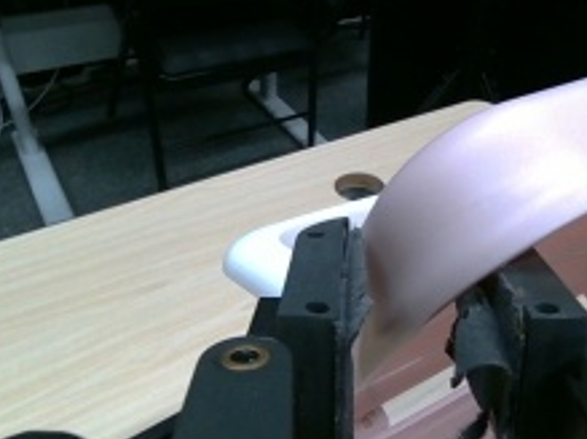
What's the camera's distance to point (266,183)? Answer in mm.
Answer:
Looks like 568mm.
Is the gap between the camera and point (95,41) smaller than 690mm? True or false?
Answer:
false
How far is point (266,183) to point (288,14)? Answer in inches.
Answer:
They're about 40.0in apart.
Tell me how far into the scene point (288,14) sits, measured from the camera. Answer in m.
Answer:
The camera is 1.468m from point (288,14).
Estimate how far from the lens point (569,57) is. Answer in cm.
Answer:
The depth is 105.3cm.
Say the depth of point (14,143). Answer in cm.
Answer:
178.0cm.
